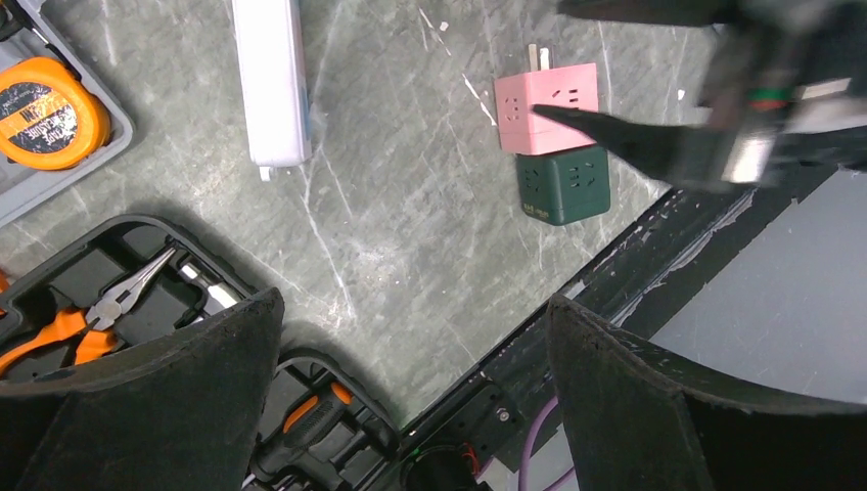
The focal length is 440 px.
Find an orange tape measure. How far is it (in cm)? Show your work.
Position in the image: (55, 123)
Opposite edges: (55, 60), (55, 170)
Size in the image = 170 - 60 = 110 px
Physical size ≈ 6.4 cm
Depth = focal length * physical size / size in the image = 440 * 6.4 / 110 = 25.6 cm
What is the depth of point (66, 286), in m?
0.284
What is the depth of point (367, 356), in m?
0.390
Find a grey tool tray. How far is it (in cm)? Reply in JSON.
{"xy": [28, 186], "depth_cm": 27.1}
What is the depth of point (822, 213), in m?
0.516
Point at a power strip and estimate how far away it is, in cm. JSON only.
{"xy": [266, 130], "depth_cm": 24.9}
